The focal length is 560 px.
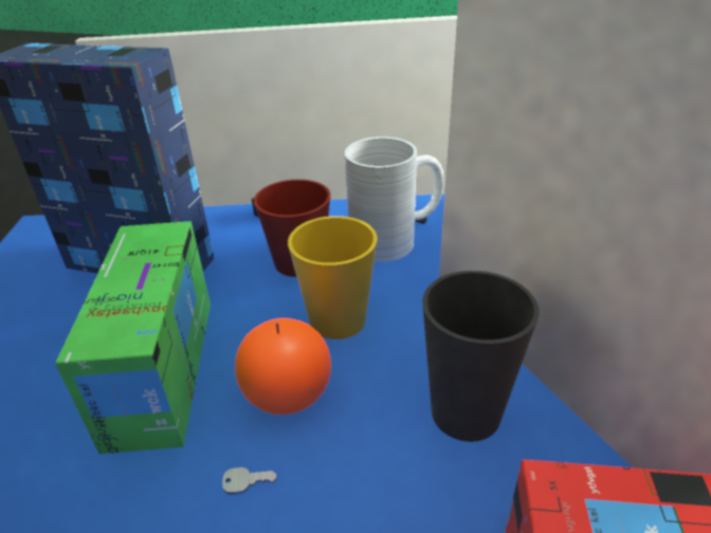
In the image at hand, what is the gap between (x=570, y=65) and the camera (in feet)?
1.11

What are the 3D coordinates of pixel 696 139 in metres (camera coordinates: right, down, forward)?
(0.169, -0.063, 0.284)

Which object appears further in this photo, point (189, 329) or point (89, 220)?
point (89, 220)

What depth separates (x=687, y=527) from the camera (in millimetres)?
270

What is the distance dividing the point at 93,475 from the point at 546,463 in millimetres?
309

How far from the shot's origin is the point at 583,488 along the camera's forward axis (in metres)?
0.29

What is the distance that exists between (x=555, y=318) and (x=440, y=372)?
10.5 centimetres

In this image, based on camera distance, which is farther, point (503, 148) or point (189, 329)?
point (189, 329)

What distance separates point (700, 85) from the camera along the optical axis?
27.4 centimetres

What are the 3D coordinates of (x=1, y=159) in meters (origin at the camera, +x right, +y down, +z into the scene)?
(-1.551, -0.471, 2.405)

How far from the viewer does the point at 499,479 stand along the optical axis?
38.8 centimetres

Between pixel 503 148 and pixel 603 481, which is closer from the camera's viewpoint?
pixel 603 481

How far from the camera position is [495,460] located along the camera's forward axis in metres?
0.40

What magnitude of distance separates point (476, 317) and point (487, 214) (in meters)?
0.09

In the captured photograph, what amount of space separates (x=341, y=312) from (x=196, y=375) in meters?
0.13

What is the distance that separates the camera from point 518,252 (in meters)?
0.43

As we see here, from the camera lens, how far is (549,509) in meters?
0.28
